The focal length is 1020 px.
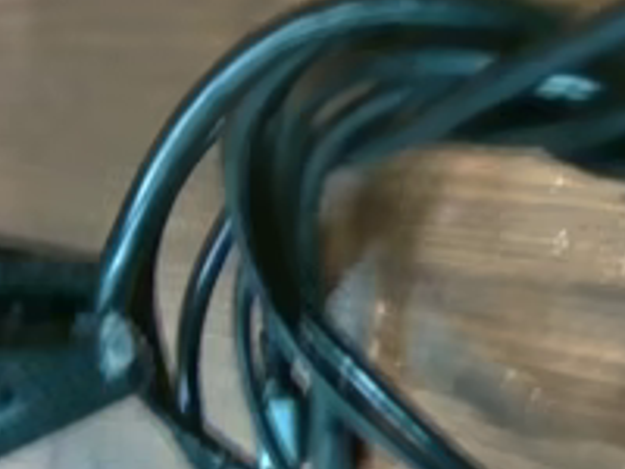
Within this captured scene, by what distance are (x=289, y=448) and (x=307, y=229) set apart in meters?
0.05

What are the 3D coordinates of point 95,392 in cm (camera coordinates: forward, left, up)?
(13.9, 2.8, -2.1)

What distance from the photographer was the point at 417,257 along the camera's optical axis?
0.19m

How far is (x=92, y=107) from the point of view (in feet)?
0.84

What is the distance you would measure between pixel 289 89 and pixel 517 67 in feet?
0.15

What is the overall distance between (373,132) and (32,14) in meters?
0.13

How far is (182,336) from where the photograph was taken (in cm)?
21.7

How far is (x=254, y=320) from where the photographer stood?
0.653 feet

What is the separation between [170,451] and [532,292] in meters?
0.17

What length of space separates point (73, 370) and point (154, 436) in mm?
183

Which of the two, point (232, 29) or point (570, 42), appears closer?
point (570, 42)

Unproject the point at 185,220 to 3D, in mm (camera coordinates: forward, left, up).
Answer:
(245, 28, 3)

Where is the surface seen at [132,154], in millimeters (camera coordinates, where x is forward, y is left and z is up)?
(250, 40, 18)

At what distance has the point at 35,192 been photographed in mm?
299

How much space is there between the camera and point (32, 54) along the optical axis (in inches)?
10.47

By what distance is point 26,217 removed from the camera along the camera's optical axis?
0.31 meters

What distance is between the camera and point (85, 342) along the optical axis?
13.4 centimetres

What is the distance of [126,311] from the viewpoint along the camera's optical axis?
139 millimetres

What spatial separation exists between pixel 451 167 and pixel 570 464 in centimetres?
5.9
